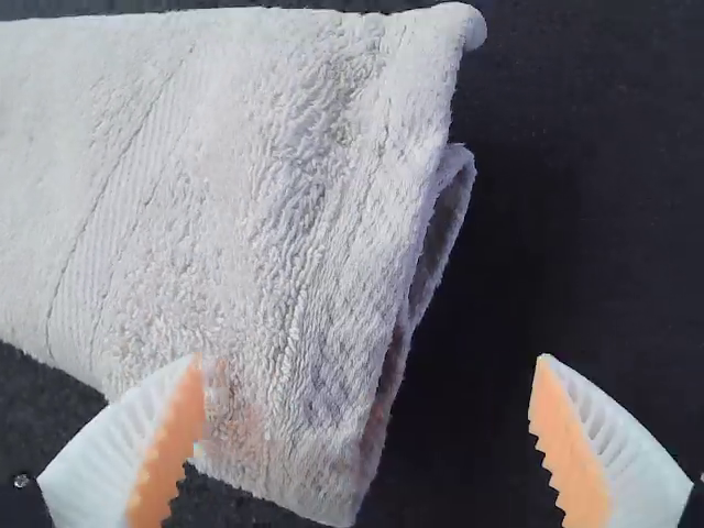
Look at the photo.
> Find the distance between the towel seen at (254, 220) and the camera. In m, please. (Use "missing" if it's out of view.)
~0.114 m
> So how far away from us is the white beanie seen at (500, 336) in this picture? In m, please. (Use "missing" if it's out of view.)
missing
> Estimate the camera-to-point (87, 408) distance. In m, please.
~0.162 m
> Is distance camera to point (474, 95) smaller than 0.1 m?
no
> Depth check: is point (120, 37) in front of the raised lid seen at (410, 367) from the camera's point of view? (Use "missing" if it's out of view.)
missing
